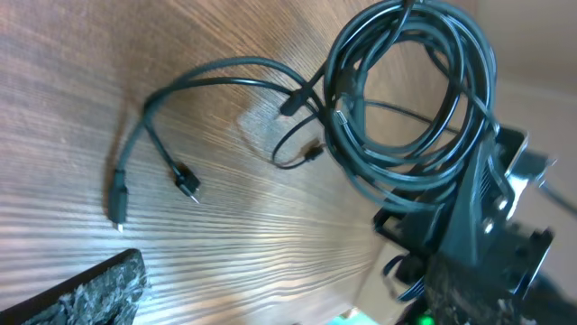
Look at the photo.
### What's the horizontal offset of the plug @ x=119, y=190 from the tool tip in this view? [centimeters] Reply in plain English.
For the fingers to line up with the plug @ x=119, y=190, the hand should shift 10.4 cm left.

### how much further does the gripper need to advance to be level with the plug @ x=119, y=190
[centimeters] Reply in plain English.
The forward distance from the fingertips along the approach axis to the plug @ x=119, y=190 is 8.3 cm.

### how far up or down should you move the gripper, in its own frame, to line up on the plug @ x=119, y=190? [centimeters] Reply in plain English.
The gripper's vertical error to the plug @ x=119, y=190, expressed in its own frame, is 2.2 cm down.

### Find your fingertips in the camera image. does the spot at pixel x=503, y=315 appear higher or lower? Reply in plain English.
The spot at pixel x=503, y=315 is lower in the camera image.

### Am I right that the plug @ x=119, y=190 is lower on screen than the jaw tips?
No.

